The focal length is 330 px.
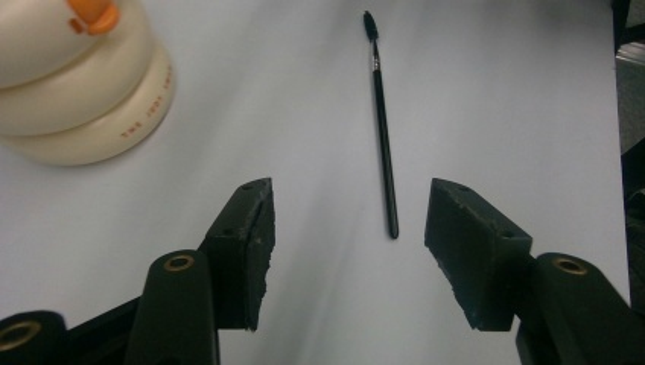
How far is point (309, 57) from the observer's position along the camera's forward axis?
23.3 centimetres

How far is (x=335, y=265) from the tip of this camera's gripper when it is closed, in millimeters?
76

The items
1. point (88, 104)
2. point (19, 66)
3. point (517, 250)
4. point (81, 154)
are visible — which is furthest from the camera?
point (81, 154)

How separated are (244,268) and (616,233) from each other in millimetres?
227

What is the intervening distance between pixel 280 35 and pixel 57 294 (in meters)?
0.208

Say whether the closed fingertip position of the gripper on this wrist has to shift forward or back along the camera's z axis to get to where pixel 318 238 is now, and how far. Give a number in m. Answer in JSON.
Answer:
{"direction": "forward", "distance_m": 0.072}

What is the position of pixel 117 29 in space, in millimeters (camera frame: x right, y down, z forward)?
(-94, -71, 151)

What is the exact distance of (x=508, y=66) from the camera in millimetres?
238

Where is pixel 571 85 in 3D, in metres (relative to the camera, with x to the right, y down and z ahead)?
(0.177, -0.069, 0.233)

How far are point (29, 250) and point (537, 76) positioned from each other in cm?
33.7

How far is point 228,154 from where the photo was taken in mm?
202

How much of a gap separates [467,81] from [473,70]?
0.037 feet

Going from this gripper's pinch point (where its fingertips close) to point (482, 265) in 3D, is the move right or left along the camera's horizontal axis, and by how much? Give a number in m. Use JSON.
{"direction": "right", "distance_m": 0.026}

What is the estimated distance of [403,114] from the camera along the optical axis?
0.218 meters

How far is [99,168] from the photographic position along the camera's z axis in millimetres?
195

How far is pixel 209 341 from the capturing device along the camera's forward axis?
50mm

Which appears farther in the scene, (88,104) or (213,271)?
(88,104)

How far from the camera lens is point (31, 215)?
0.183m

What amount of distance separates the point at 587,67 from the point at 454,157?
0.444ft

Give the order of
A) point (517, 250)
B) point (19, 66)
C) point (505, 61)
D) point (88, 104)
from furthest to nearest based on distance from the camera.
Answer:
point (505, 61) → point (88, 104) → point (19, 66) → point (517, 250)

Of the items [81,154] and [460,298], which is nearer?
[460,298]

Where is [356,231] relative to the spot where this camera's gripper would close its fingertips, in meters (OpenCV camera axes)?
(0.010, 0.020, 0.074)

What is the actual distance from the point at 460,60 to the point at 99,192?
0.252 m

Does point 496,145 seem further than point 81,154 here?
Yes

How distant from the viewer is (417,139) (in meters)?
0.212

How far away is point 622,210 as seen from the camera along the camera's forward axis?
199 millimetres

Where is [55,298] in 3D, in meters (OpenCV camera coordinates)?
(-0.137, 0.059, 0.167)
